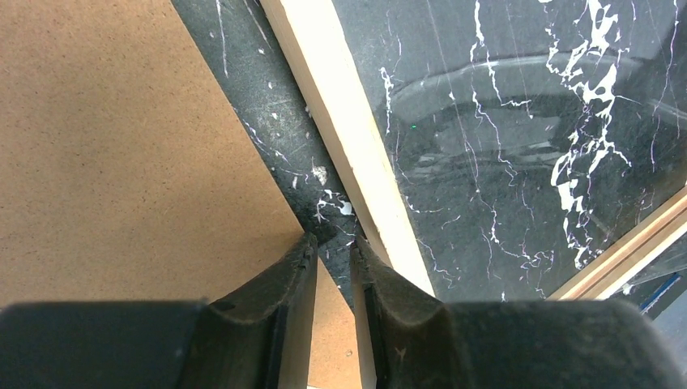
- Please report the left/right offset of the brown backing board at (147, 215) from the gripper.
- left: 6.1 cm
